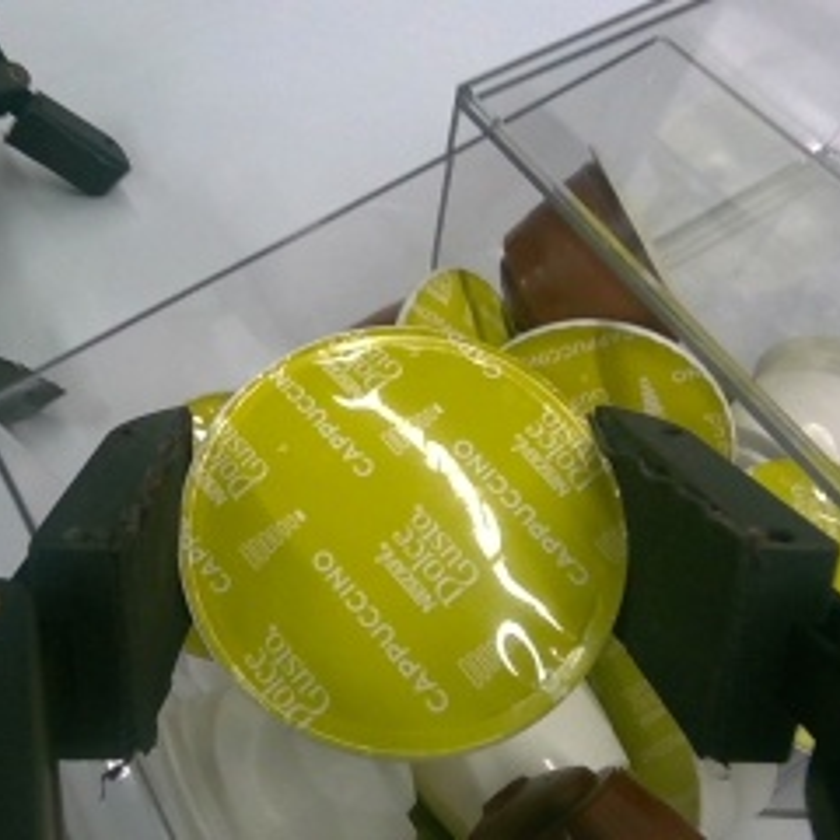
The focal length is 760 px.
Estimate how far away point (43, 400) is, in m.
0.146
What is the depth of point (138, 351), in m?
0.148
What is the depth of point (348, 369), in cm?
9.4
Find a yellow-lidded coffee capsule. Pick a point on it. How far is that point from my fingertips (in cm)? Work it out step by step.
Where the fingertips would meet: at (384, 463), depth ≈ 11.2 cm
Yellow-lidded coffee capsule: at (404, 516), depth ≈ 8.8 cm
Forward = object depth - fingertip depth = 8.8 - 11.2 = -2.4 cm
Right of the fingertips ≈ 0.0 cm
Down from the fingertips ≈ 0.5 cm
Straight-line distance = √(forward² + right² + down²) = √((-2.4)² + 0.0² + 0.5²) = 2.5 cm
